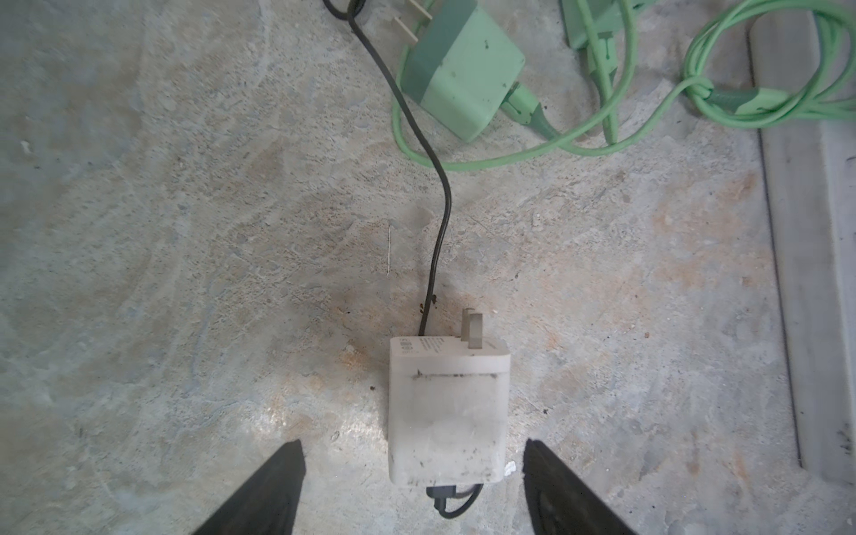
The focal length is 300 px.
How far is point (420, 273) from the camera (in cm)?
16.0
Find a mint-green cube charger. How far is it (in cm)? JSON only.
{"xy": [462, 74], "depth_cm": 13.4}
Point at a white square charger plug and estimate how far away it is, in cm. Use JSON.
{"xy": [447, 407], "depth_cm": 12.8}
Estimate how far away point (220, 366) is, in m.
0.142
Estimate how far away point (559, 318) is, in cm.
17.7
